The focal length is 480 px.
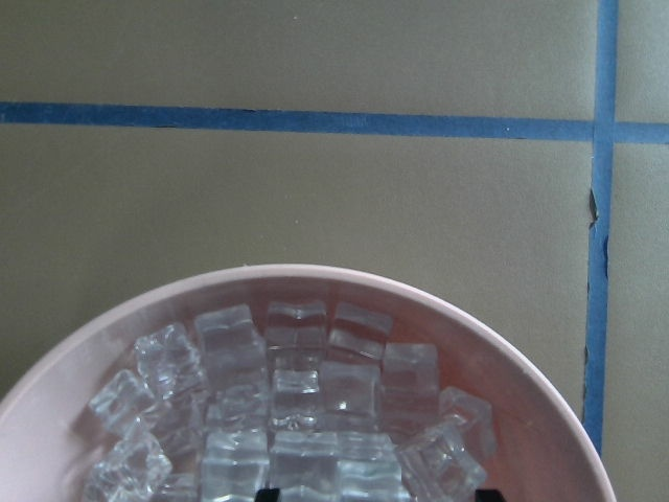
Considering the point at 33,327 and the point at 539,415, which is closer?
the point at 539,415

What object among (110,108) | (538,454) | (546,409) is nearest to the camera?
(546,409)

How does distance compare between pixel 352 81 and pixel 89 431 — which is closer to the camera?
pixel 89 431

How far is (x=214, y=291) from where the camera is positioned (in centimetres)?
15.2

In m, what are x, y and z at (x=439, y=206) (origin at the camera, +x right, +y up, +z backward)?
(0.050, 0.021, -0.235)

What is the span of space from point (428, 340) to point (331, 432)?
0.050 meters

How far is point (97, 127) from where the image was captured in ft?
0.753

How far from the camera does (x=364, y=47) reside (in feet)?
0.763

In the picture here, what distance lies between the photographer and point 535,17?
23.5cm

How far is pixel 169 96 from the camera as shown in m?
0.230

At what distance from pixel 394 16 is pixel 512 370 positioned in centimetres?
17.5

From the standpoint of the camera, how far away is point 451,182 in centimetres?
23.5

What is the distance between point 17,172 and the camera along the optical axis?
0.750 feet

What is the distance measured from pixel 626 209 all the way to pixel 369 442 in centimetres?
17.0

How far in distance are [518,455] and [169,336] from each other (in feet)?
0.450

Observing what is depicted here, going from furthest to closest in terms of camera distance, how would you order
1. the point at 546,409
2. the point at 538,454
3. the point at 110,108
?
1. the point at 110,108
2. the point at 538,454
3. the point at 546,409

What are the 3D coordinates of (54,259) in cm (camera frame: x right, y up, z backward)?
(-13.4, -0.5, -23.0)

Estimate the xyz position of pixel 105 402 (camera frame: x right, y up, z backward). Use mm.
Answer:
(-85, -56, -177)

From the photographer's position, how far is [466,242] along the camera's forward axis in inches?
9.29

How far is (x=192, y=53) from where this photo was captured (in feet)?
0.755

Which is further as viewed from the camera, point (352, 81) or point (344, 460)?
point (352, 81)

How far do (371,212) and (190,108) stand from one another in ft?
0.327

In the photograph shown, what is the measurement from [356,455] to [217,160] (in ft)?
0.475
